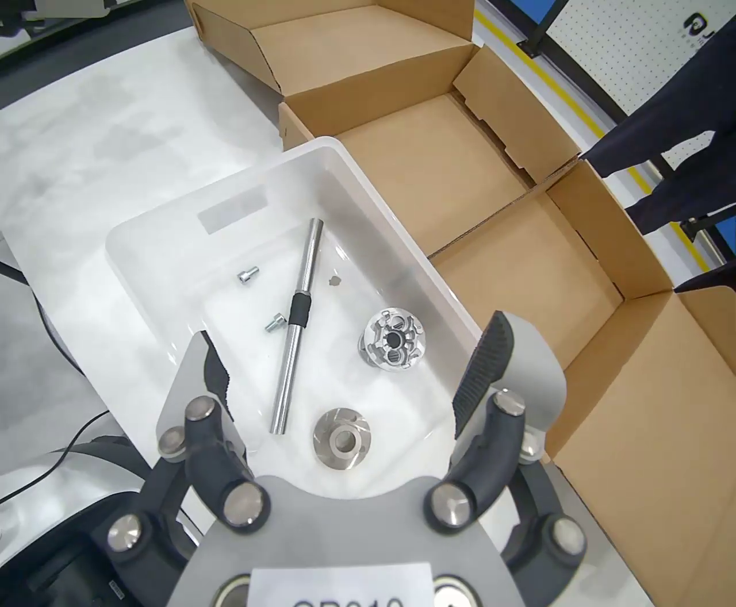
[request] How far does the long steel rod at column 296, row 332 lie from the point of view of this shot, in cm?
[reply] 27.1 centimetres
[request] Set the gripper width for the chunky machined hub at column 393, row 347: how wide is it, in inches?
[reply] 2.3 inches
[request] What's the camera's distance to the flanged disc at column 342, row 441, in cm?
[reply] 26.0 centimetres
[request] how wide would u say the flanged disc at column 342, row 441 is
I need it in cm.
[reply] 5.5 centimetres
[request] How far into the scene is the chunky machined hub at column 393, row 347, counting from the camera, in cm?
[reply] 25.0 centimetres
